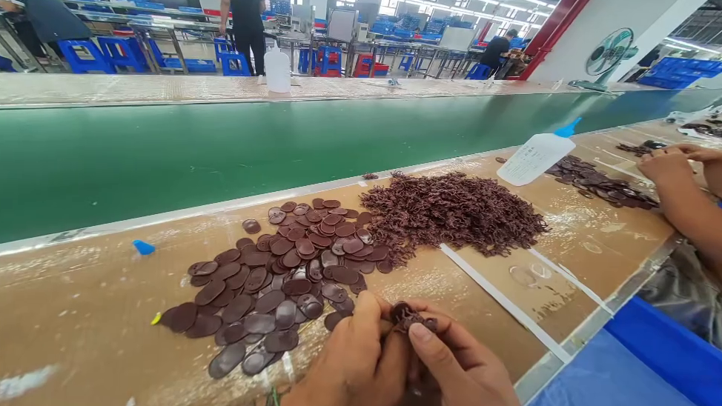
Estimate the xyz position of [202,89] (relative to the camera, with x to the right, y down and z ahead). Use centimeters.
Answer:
(-58.0, -54.5, 73.4)

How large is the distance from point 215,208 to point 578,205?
2.494 ft

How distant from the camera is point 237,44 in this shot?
243.8cm

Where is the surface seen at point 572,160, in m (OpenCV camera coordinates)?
(0.661, -0.180, 0.751)

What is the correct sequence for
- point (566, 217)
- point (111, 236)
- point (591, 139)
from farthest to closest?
point (591, 139) → point (566, 217) → point (111, 236)

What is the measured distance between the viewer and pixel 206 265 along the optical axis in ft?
0.989

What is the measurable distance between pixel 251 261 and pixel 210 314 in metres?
0.077

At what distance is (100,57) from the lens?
208.3 cm

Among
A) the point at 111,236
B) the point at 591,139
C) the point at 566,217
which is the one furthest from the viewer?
the point at 591,139

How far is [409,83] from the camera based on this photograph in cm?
127.1

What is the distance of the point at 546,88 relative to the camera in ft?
5.965

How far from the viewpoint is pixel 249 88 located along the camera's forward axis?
2.679 feet

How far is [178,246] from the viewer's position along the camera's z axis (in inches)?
12.50

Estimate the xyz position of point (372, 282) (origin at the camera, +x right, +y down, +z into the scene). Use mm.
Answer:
(13, 138, 332)

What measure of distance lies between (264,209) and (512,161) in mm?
567

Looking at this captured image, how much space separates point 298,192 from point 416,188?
0.764 ft

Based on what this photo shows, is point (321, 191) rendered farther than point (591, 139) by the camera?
No

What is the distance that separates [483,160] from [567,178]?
230 mm

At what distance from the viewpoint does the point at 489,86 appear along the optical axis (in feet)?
5.299

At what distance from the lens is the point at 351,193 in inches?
17.73

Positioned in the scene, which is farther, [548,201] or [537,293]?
[548,201]

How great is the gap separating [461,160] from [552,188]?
8.96 inches

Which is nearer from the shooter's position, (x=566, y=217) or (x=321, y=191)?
(x=321, y=191)
